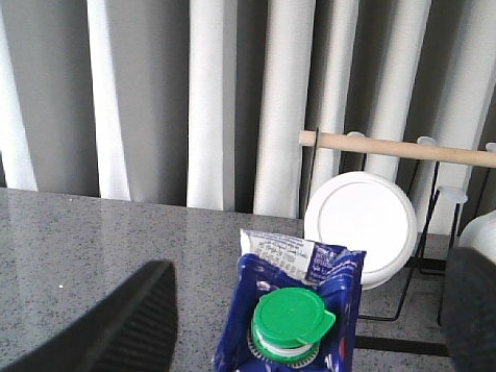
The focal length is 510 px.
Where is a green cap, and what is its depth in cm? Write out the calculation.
Position in the image: (291, 319)
Edges: (268, 358), (309, 291)
Size in the image = sqrt((309 - 268)^2 + (358 - 291)^2) = 79 px
True size: about 3.3 cm
Distance = focal length * true size / size in the image = 510 * 3.3 / 79 = 21.3 cm
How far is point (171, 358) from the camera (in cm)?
10.4
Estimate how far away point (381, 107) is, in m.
0.570
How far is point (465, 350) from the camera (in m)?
0.102
